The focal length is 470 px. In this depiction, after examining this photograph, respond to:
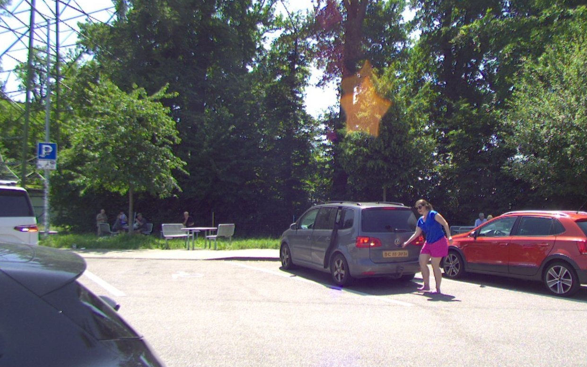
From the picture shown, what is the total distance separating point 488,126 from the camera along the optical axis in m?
29.3

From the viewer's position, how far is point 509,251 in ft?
28.9

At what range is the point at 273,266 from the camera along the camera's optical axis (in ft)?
38.9

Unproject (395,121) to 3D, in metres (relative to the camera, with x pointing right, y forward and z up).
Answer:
(3.83, 17.51, 2.24)

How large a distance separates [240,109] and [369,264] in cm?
2302

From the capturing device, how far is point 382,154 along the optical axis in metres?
17.9

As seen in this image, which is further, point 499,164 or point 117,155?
point 499,164

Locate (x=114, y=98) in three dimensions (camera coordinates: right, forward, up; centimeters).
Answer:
(-673, 1859, 310)

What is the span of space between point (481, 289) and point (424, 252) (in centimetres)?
125

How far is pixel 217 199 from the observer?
1227 inches

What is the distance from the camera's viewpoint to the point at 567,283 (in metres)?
7.82

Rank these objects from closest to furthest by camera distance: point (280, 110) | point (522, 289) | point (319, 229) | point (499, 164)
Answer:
1. point (522, 289)
2. point (319, 229)
3. point (499, 164)
4. point (280, 110)

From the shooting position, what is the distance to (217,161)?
27813 millimetres

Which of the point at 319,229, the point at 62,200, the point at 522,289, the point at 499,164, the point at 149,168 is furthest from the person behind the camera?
the point at 62,200

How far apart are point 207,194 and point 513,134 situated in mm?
17204

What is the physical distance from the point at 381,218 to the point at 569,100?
38.0 ft

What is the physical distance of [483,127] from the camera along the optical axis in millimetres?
26375

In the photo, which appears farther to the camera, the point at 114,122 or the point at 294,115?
the point at 294,115

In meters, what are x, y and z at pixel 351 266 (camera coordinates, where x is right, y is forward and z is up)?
(1.11, 8.74, -1.50)

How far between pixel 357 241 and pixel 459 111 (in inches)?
723

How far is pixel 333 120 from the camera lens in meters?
28.6

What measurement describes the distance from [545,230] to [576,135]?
1106cm
